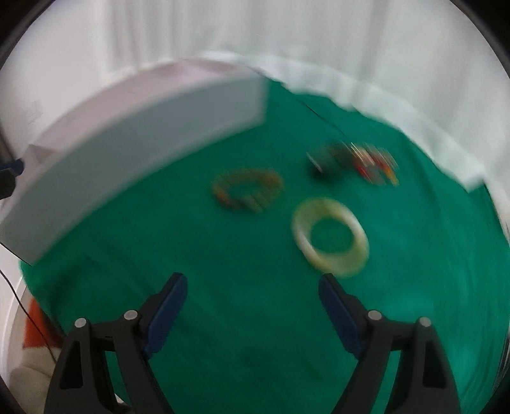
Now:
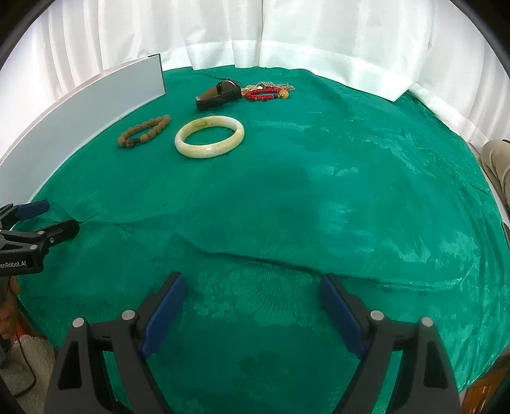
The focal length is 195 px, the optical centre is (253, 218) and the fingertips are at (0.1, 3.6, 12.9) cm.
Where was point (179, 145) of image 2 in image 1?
[303, 245]
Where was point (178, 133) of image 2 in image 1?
[297, 217]
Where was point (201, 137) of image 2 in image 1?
[324, 236]
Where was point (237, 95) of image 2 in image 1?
[348, 164]
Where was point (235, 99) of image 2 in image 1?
[345, 168]
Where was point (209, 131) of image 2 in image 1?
[330, 228]
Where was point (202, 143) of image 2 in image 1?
[326, 248]
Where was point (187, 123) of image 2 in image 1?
[304, 201]
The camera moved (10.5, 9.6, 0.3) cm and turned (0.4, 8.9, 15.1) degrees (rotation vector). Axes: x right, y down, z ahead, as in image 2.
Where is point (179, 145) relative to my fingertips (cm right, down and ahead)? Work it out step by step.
Match in image 1: (303, 245)
Lens distortion: too large to triangulate
Depth ≈ 18.3 cm
Right of the camera ≈ -7.7 cm
Down from the camera ≈ -7.7 cm
Offset = (right, down, depth) − fingertips = (-7.7, -7.7, 18.3) − (0.1, 3.6, 12.9) = (-7.8, -11.3, 5.4) cm
Between the fingers? no
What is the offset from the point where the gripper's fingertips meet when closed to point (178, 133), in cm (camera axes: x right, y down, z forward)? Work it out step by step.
Match in image 1: (297, 217)
Lens distortion: too large to triangulate
Depth ≈ 19.4 cm
Right of the camera ≈ -8.5 cm
Down from the camera ≈ -9.7 cm
Offset = (right, down, depth) − fingertips = (-8.5, -9.7, 19.4) − (0.1, 3.6, 12.9) = (-8.6, -13.3, 6.5) cm
Between the fingers? no
